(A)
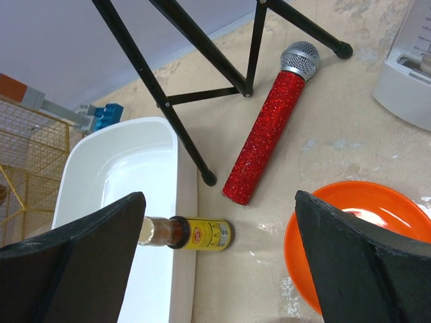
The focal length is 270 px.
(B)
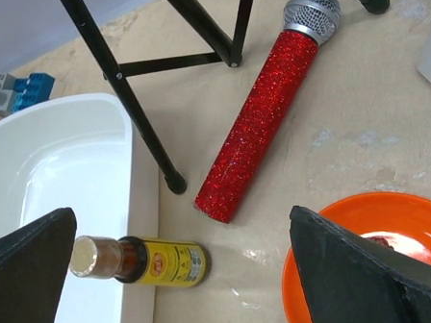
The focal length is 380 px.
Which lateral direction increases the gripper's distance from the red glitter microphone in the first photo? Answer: Left
